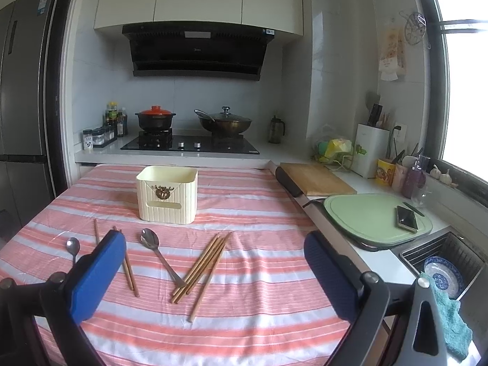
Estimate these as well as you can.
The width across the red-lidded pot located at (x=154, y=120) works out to 21cm.
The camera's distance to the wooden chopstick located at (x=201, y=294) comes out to 35cm.
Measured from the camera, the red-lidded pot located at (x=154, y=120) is 119cm away.
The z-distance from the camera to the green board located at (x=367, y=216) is 49cm.
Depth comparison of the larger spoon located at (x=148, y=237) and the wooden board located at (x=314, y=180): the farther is the wooden board.
